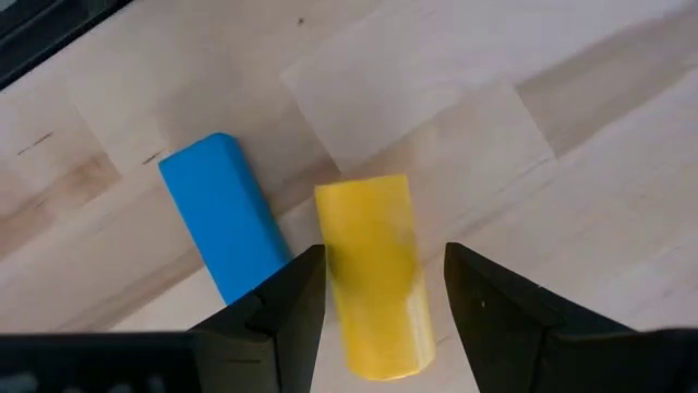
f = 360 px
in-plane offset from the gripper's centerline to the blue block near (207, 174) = 58mm left and 23mm up
